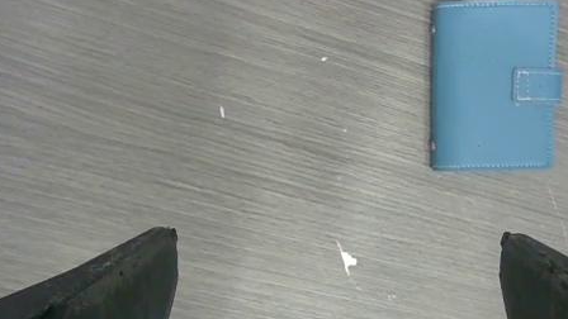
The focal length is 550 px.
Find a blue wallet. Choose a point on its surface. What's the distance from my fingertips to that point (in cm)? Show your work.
Where the fingertips would meet: pixel (336, 246), depth ≈ 14.9 cm
Blue wallet: pixel (497, 79), depth ≈ 33.2 cm
Forward = object depth - fingertip depth = 33.2 - 14.9 = 18.3 cm
Right of the fingertips ≈ 9.5 cm
Down from the fingertips ≈ -8.0 cm
Straight-line distance = √(forward² + right² + down²) = √(18.3² + 9.5² + (-8.0)²) = 22.1 cm
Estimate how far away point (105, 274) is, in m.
0.109
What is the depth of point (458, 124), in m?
0.335
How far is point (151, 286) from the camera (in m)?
0.129
